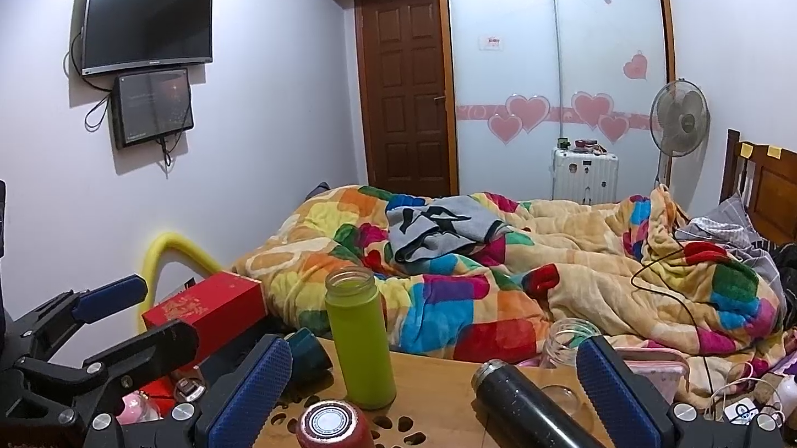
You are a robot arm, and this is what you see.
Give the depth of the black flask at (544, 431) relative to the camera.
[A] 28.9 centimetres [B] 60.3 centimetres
A
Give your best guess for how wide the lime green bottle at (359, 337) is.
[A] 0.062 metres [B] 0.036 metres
A
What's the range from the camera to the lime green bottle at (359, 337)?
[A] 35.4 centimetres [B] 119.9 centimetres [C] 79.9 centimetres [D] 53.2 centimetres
A
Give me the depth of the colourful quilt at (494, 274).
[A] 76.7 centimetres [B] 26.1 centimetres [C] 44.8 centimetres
A
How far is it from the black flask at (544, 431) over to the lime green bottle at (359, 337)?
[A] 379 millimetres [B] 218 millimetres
B
